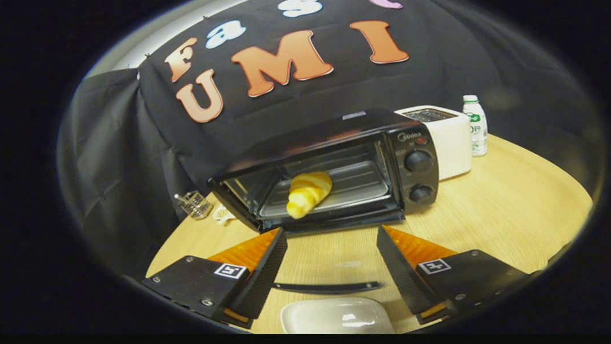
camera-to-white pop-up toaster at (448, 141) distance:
0.277 meters
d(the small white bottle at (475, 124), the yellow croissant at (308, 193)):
0.436 meters
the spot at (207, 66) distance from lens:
0.708 meters
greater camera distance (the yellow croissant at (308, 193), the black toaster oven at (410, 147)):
the yellow croissant
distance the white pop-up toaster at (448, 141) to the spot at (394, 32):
0.650 meters
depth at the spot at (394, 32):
0.501 meters
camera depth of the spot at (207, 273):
0.070 meters
